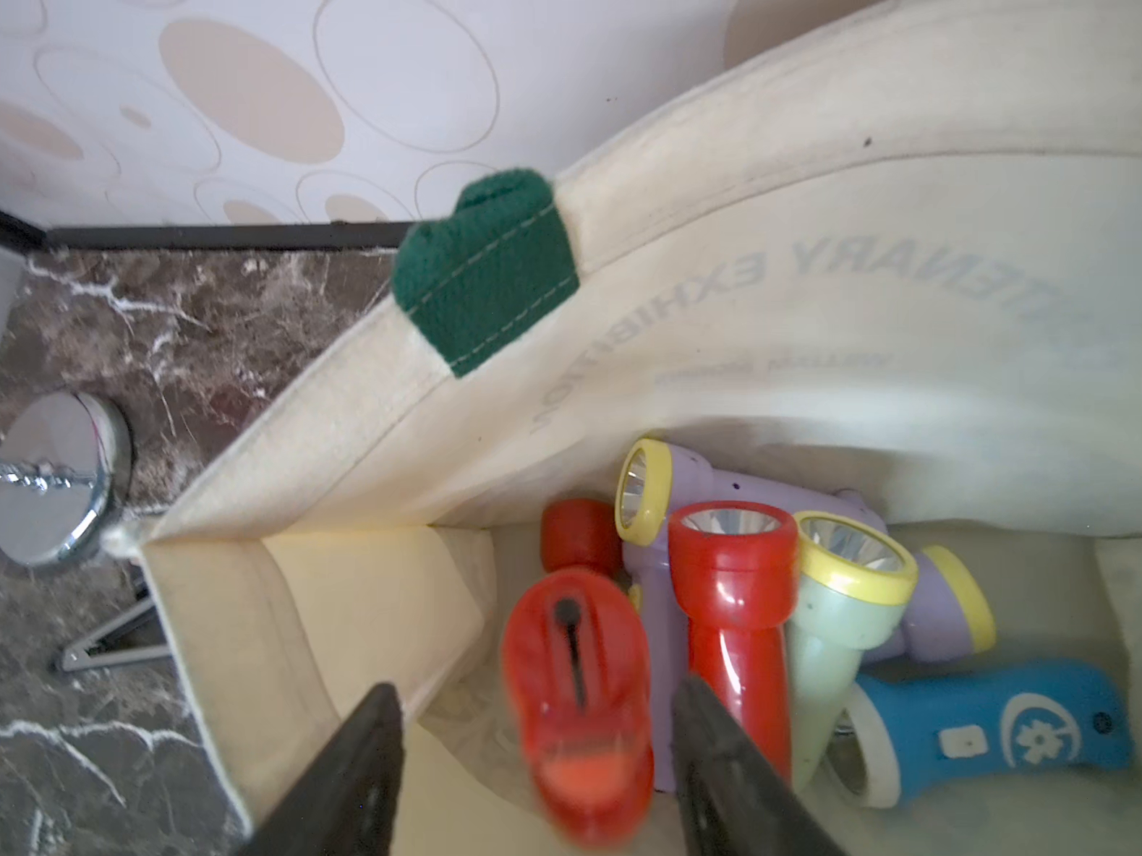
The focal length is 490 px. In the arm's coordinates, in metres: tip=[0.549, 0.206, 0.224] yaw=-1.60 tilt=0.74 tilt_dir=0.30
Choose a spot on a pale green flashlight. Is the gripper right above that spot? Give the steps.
Pale green flashlight: at (830, 622)
Where the gripper would land: (635, 604)
Gap right in the image ≈ 0.079 m
Gap up in the image ≈ 0.005 m (as if seen from straight overhead; perspective puts the point's pixel below the landing spot)
Image right, in the arm's axes = (cos(yaw), sin(yaw)) = (cos(-1.60), sin(-1.60)) = (-0.029, -1.000)
Image up, in the arm's axes = (-sin(yaw), cos(yaw)) = (1.000, -0.029)
Move = gap right * image right + gap up * image up = 0.079 * (-0.029, -1.000) + 0.005 * (1.000, -0.029) = (0.003, -0.079) m
Goal = tip + move = (0.549, 0.206) + (0.003, -0.079) = (0.552, 0.127) m
Distance to move = sqrt(0.003^2 + (-0.079)^2) = 0.079 m
Lined up (within 0.02 m)? 0.079 >= 0.02, so no
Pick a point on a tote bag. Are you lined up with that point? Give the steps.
Tote bag: at (369, 421)
Where the gripper would land: (635, 604)
Gap right in the image ≈ -0.040 m
Gap up in the image ≈ 0.055 m
Image right, in the arm's axes = (cos(yaw), sin(yaw)) = (cos(-1.60), sin(-1.60)) = (-0.029, -1.000)
Image up, in the arm's axes = (-sin(yaw), cos(yaw)) = (1.000, -0.029)
Move = gap right * image right + gap up * image up = -0.040 * (-0.029, -1.000) + 0.055 * (1.000, -0.029) = (0.056, 0.038) m
Goal = tip + move = (0.549, 0.206) + (0.056, 0.038) = (0.605, 0.244) m
Distance to move = sqrt(0.056^2 + 0.038^2) = 0.068 m
Lined up (within 0.02 m)? 0.068 >= 0.02, so no
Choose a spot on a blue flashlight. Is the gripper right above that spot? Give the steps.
Blue flashlight: at (1001, 721)
Where the gripper would land: (635, 604)
Gap right in the image ≈ 0.151 m
Gap up in the image ≈ -0.034 m
Image right, in the arm's axes = (cos(yaw), sin(yaw)) = (cos(-1.60), sin(-1.60)) = (-0.029, -1.000)
Image up, in the arm's axes = (-sin(yaw), cos(yaw)) = (1.000, -0.029)
Move = gap right * image right + gap up * image up = 0.151 * (-0.029, -1.000) + (-0.034) * (1.000, -0.029) = (-0.038, -0.150) m
Goal = tip + move = (0.549, 0.206) + (-0.038, -0.150) = (0.511, 0.056) m
Distance to move = sqrt((-0.038)^2 + (-0.150)^2) = 0.155 m
Lined up (within 0.02 m)? 0.155 >= 0.02, so no
